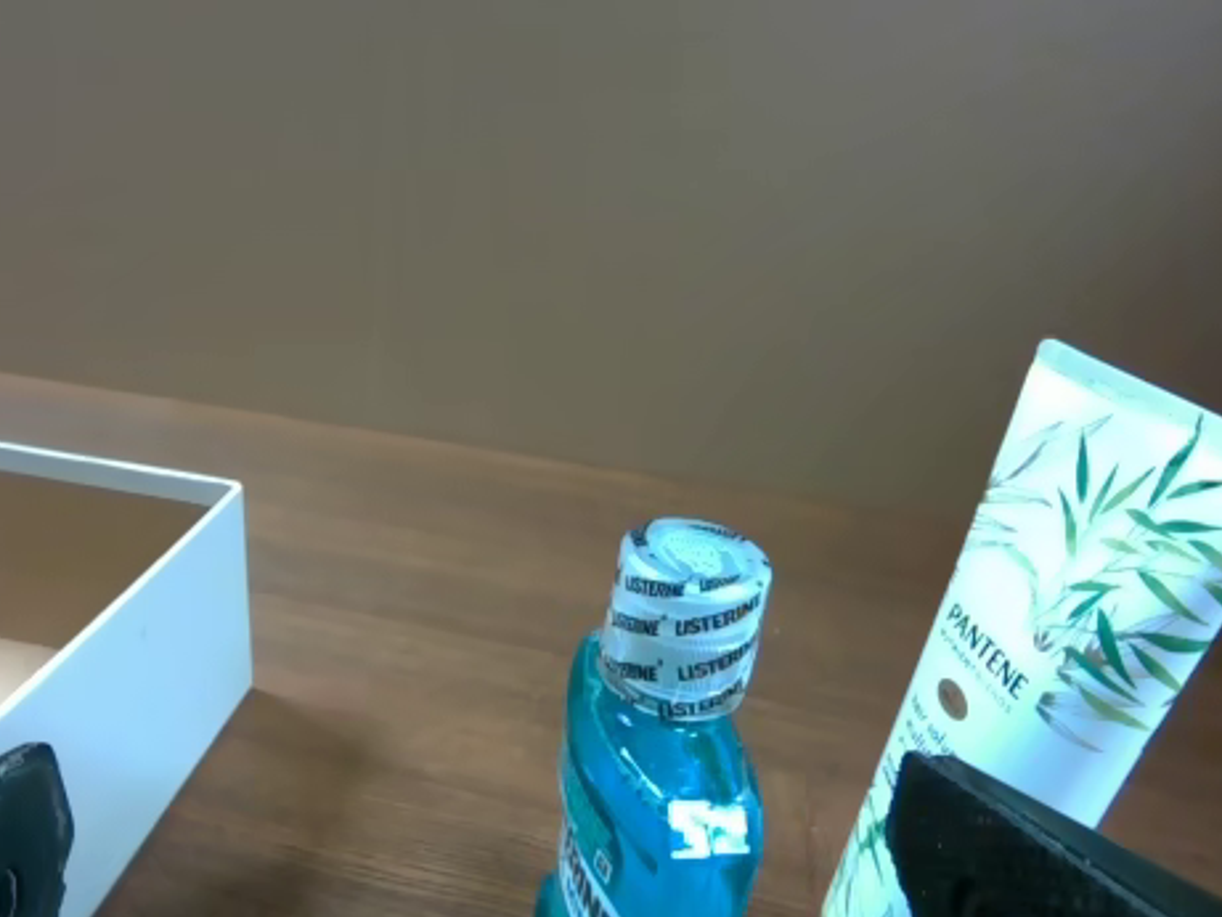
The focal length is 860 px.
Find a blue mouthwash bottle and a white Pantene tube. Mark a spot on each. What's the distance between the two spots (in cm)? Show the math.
Blue mouthwash bottle: pixel (648, 889), depth ≈ 17.7 cm
White Pantene tube: pixel (1141, 502), depth ≈ 17.8 cm
Offset across the image ≈ 13.1 cm
Depth offset = 17.8 - 17.7 = 0.1 cm
Straight-line distance = √(offset across the image² + depth offset²) = √(13.1² + 0.1²) = 13.1 cm
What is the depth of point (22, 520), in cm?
36.2
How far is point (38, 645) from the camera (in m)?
0.39
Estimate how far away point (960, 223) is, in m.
0.52
